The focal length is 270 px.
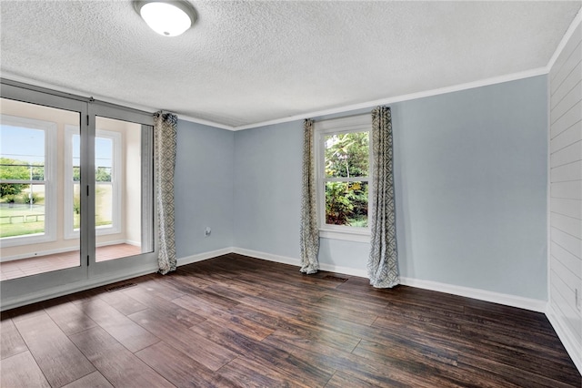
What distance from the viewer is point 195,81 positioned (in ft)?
9.93

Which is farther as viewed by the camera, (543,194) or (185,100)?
(185,100)

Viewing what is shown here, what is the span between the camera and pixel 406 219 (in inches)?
138

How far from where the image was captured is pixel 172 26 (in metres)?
1.87

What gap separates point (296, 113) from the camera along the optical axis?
4352 mm

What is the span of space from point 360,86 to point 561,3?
1.70 metres

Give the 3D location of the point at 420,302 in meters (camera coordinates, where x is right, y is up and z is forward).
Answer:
(1.44, -1.21, 3.00)

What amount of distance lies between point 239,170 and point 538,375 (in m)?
4.69

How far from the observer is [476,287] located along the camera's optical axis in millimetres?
3094

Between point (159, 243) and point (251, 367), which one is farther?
point (159, 243)

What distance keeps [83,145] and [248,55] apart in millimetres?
2536

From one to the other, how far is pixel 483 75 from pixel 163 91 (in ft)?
12.0

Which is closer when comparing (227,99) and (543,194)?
(543,194)

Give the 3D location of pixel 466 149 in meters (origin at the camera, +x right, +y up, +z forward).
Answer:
(2.03, 0.51, 3.13)

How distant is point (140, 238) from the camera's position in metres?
4.07

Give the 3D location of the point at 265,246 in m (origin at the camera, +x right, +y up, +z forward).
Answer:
(-0.45, -0.95, 4.91)

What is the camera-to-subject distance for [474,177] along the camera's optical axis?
3086mm

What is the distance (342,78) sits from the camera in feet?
9.66

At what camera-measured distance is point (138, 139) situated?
4027 mm

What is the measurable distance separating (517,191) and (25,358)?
15.3ft

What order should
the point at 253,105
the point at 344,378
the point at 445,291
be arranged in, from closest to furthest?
the point at 344,378 < the point at 445,291 < the point at 253,105

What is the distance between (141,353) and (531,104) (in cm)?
431

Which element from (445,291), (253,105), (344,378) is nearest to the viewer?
(344,378)
